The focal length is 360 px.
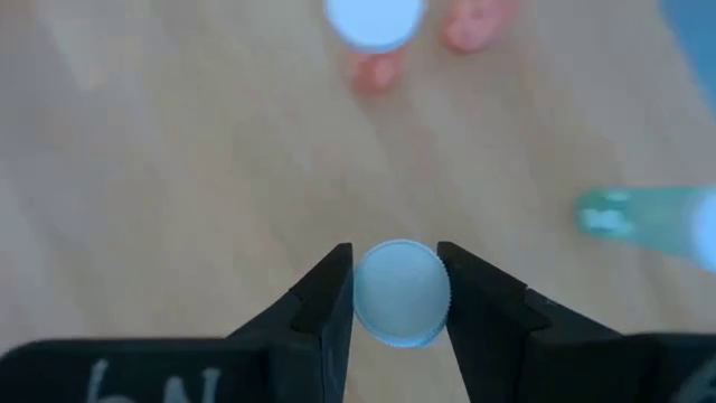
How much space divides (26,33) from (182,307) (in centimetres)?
26.8

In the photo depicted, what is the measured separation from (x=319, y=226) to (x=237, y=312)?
0.19m

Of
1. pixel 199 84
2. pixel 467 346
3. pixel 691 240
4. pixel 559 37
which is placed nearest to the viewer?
pixel 467 346

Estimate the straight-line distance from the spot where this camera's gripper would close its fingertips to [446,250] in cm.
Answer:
2.0

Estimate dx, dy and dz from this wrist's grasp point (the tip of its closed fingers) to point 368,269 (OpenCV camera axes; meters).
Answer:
(-0.007, -0.001, -0.017)

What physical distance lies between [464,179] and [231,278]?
228 millimetres

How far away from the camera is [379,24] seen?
10.0 cm

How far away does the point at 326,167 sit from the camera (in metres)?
0.16

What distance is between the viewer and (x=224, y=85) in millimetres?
161

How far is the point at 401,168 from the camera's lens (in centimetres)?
16.0

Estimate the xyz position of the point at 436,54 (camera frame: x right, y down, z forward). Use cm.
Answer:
(3.6, -6.4, 15.7)

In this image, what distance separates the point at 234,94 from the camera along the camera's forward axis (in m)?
0.16

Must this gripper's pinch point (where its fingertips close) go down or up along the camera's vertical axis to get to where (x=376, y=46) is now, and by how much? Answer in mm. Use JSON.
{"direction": "up", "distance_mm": 63}

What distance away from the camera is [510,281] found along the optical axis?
7.7 centimetres

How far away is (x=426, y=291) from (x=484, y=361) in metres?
0.02

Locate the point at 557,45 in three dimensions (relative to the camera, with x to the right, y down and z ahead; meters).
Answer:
(0.088, -0.068, 0.155)

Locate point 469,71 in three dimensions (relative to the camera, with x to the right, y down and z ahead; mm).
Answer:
(50, -57, 157)

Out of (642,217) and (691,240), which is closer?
(691,240)

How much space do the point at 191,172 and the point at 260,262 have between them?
9.6cm

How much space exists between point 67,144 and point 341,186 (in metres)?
0.29

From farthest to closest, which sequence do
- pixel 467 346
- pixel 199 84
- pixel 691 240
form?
pixel 199 84, pixel 691 240, pixel 467 346

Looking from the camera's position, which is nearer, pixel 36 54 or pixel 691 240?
pixel 691 240

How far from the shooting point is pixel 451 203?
0.16m

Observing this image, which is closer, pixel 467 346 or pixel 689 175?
pixel 467 346

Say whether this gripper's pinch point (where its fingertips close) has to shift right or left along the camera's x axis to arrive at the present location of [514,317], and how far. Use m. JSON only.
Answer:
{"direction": "right", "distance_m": 0.017}

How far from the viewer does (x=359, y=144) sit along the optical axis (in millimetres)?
160

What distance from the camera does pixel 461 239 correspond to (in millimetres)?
161
